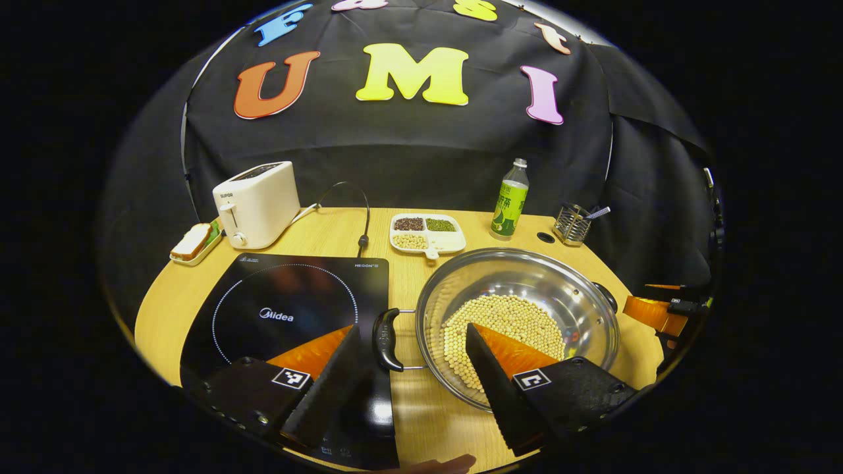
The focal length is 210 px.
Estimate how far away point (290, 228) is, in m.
0.43
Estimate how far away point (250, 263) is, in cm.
24.6
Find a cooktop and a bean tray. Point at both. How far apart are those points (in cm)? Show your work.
Cooktop: pixel (290, 309), depth ≈ 19.3 cm
Bean tray: pixel (428, 234), depth ≈ 41.5 cm
Difference in the image plane ≈ 19.3 cm
Depth difference = 41.5 − 19.3 = 22.2 cm
Total distance = √(difference in the image plane² + depth difference²) = √(19.3² + 22.2²) = 29.4 cm
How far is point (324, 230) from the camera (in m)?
0.43
